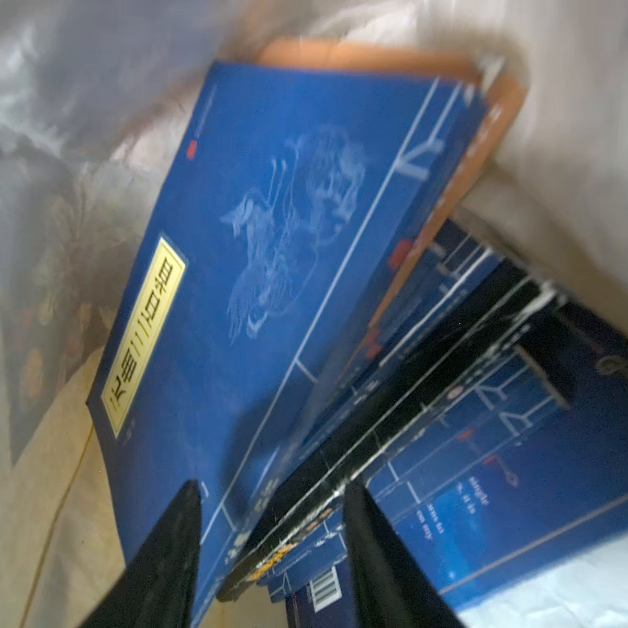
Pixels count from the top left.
For the dark-edged book @ (408, 414) to end up at the labelled book @ (272, 245), does it shift right or left?
Answer: left
Quick question: up or down in the image to get the gripper away from the labelled book @ (272, 245)?
Answer: down
Assuming the dark-edged book @ (408, 414) stays put, should the labelled book @ (272, 245) be carried down or up in the picture to reach it?
Answer: down
